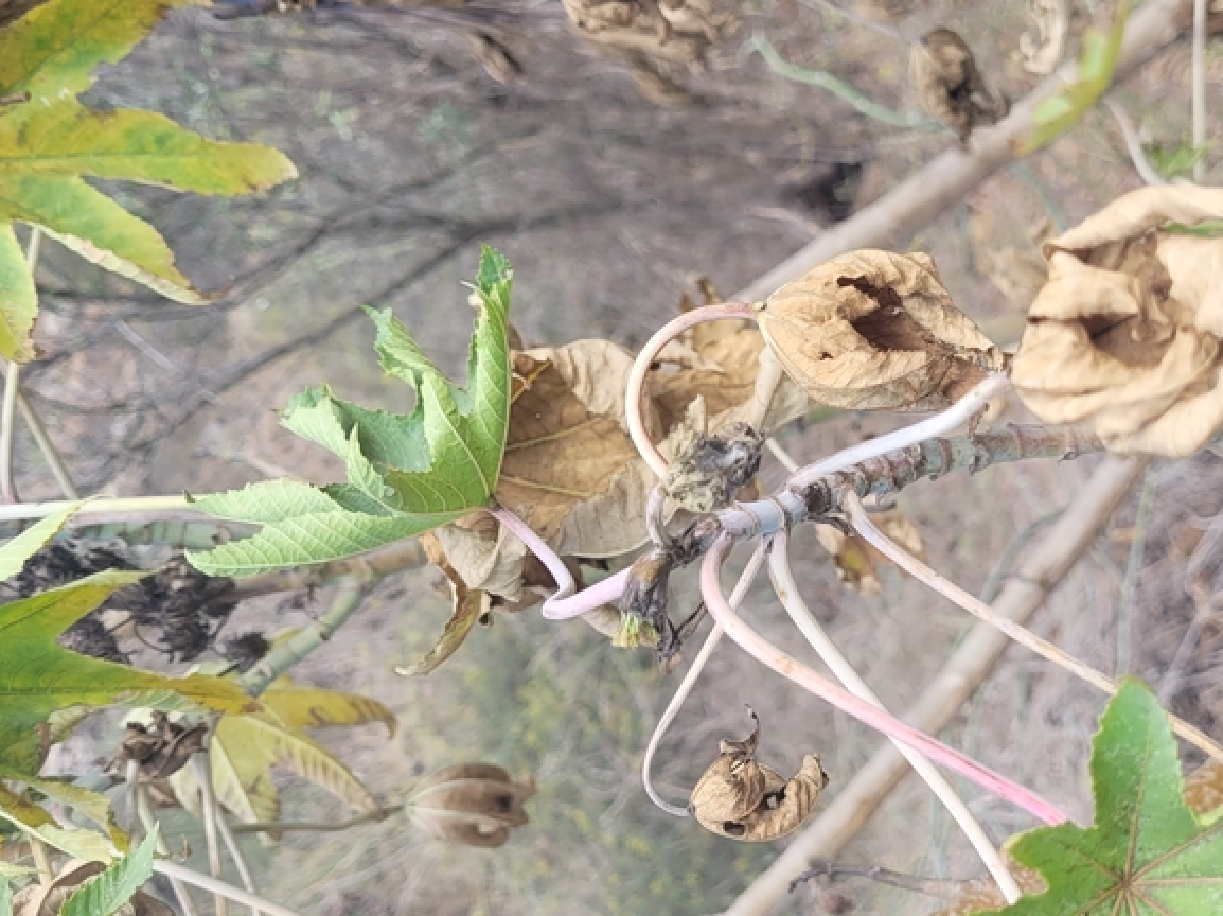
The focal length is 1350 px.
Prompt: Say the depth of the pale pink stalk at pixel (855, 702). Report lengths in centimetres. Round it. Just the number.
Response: 33

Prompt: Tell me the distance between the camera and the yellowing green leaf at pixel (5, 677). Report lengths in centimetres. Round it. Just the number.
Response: 46

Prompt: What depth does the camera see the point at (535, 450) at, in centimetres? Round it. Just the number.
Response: 43

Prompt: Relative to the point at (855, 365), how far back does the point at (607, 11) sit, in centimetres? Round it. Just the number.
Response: 27

